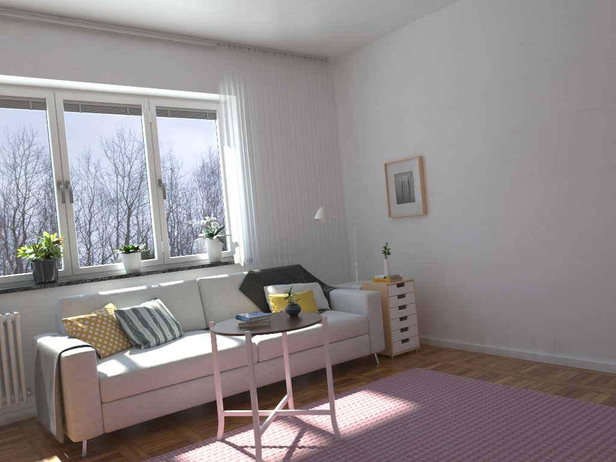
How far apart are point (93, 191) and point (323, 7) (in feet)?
7.83

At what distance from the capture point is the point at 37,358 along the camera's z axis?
3.40 m

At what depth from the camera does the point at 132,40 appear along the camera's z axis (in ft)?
14.3

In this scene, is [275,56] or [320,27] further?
[275,56]

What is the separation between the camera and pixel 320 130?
5439 mm

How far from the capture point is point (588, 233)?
12.1 feet

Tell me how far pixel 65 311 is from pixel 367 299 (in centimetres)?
224

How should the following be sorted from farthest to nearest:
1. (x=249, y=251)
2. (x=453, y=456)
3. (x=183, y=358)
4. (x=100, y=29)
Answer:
(x=249, y=251) → (x=100, y=29) → (x=183, y=358) → (x=453, y=456)

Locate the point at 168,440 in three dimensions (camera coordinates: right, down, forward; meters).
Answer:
(-0.82, 1.18, 3.13)

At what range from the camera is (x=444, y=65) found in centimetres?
451

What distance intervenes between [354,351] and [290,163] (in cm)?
197

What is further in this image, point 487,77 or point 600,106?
point 487,77

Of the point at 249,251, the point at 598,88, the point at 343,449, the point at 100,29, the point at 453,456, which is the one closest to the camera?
the point at 453,456

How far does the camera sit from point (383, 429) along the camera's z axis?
298 centimetres

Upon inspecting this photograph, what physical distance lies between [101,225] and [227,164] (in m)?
1.19

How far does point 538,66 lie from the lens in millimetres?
3872

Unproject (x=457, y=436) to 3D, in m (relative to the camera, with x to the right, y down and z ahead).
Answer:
(0.78, 1.03, 2.80)

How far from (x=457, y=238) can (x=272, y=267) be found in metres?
1.69

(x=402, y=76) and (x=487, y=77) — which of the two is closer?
(x=487, y=77)

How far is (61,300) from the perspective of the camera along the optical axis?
3.69 m

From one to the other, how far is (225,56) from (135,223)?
66.4 inches

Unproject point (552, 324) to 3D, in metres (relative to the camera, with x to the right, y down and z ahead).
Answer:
(1.81, 0.62, 3.95)

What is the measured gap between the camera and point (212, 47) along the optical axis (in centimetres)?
480
